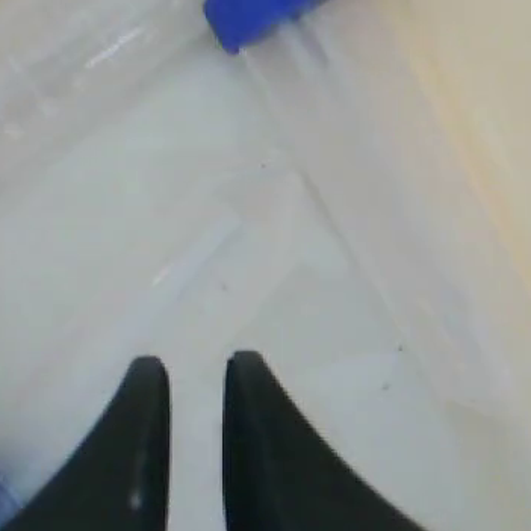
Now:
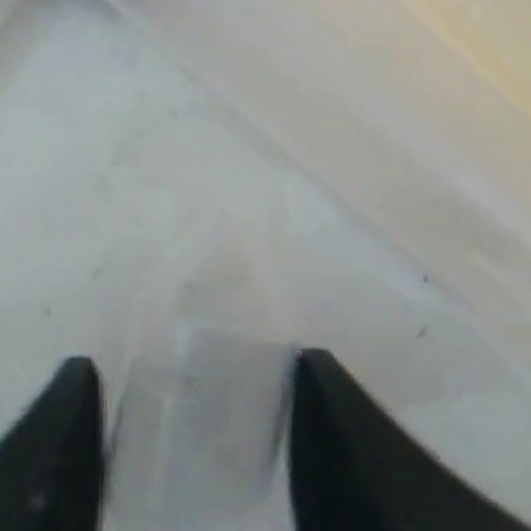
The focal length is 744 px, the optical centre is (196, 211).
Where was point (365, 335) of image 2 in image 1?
[344, 372]
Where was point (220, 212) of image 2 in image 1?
[272, 247]
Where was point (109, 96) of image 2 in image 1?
[223, 136]
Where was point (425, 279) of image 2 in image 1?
[401, 347]
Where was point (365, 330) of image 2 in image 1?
[345, 369]
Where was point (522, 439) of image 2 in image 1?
[429, 486]
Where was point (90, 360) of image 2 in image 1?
on the gripper
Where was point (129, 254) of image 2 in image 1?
[195, 254]
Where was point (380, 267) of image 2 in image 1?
[372, 327]
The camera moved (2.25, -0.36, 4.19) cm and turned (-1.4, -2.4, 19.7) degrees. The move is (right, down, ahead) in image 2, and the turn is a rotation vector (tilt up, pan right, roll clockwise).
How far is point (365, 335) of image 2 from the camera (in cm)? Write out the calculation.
Same point in image 1: (344, 372)
Lens distortion: small
Corrected for the turn = (344, 372) rotated by (1.4, 2.4, -19.7) degrees = (418, 290)
Parallax in x = 418 - 365 = 53 px
Pixels from centre = 418 - 196 = 222 px
Depth = (focal length · move right - pixels from centre · move ahead) / parallax = (744 · 2.25 - 222 · 4.19) / 53 = (1674 - 930.18) / 53 = 743.82 / 53 = 14.0 cm
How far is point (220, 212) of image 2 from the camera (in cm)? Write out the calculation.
Same point in image 1: (272, 247)
Lens distortion: small
Corrected for the turn = (272, 247) rotated by (1.4, 2.4, -19.7) degrees = (308, 196)
Parallax in x = 308 - 220 = 88 px
Pixels from centre = 308 - 196 = 112 px
Depth = (focal length · move right - pixels from centre · move ahead) / parallax = (744 · 2.25 - 112 · 4.19) / 88 = (1674 - 469.28) / 88 = 1204.72 / 88 = 13.7 cm
